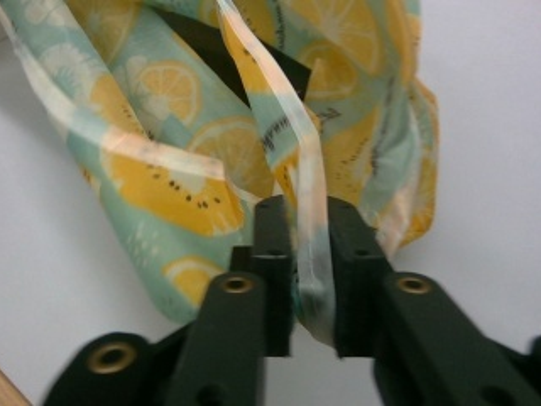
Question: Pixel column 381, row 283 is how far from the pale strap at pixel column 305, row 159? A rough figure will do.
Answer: Approx. 4 cm.

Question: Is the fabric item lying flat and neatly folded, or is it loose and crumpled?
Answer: It is loose and crumpled.

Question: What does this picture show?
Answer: A black robotic gripper has a strap of a green and yellow fruit-print fabric bag between its fingers, above a plain whitish surface.

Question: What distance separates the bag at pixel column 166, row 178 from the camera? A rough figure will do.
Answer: Approx. 10 cm.

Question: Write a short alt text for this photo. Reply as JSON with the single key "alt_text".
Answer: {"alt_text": "Black gripper fingers at a strap of a fruit-patterned fabric bag on a pale surface"}

